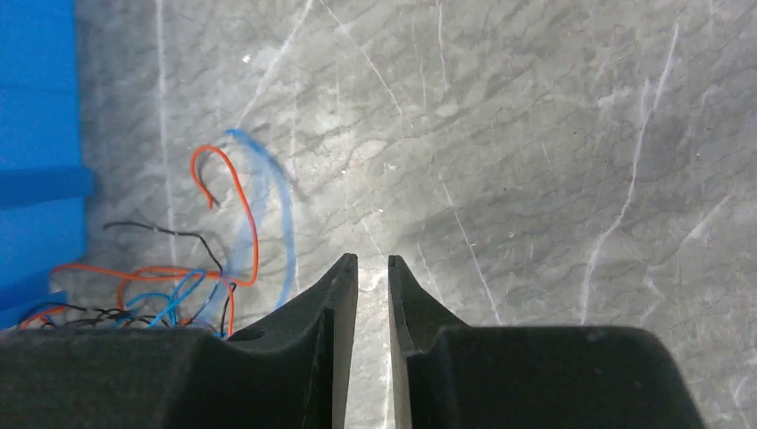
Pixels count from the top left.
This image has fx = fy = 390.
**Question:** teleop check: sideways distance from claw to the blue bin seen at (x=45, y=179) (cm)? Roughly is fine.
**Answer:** Should be 17 cm to the left.

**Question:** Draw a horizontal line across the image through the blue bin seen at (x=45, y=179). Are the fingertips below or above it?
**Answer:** In the image, the fingertips are below the blue bin seen at (x=45, y=179).

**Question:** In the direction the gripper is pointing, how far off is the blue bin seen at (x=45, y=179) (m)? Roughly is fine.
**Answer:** Still 0.05 m.

